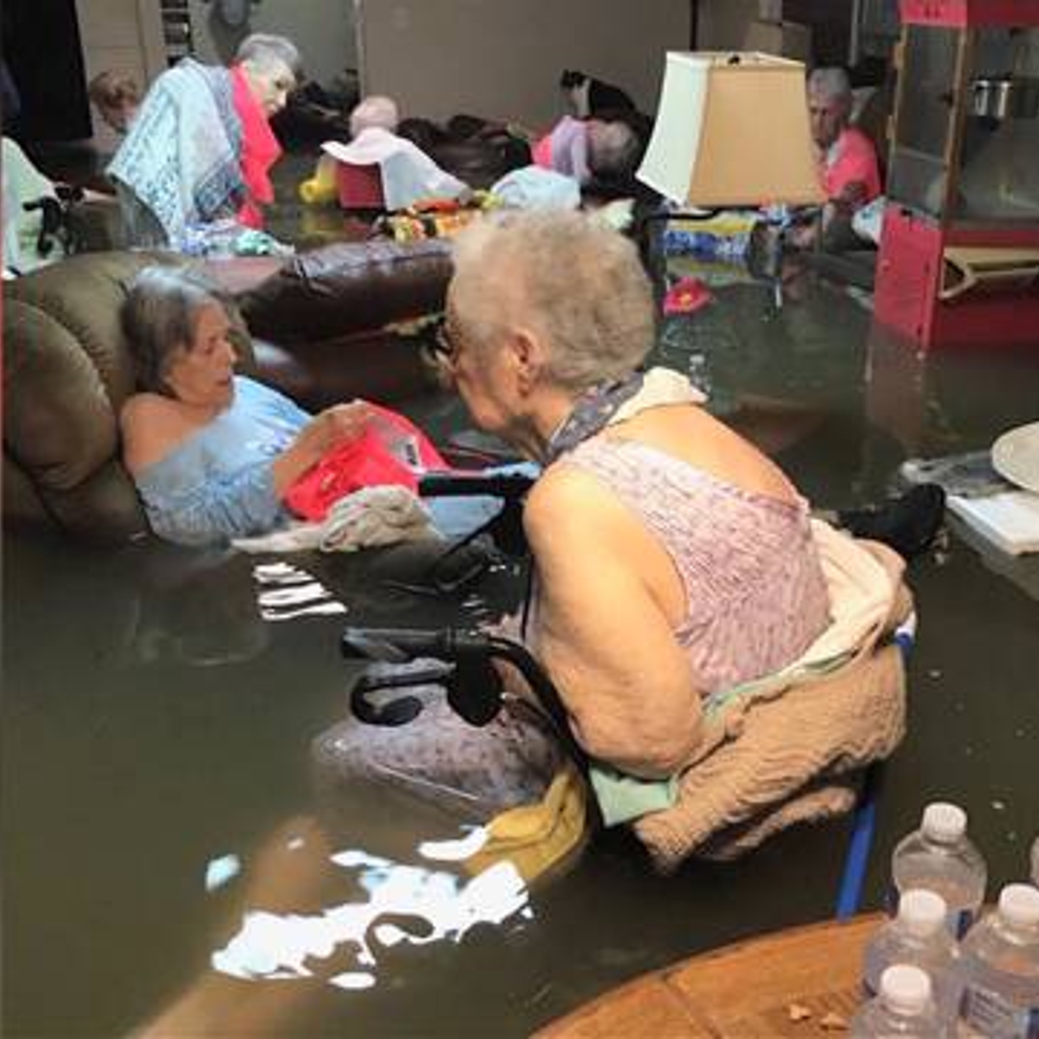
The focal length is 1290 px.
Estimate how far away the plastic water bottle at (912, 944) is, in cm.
93.7
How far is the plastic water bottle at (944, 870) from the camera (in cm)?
115.3
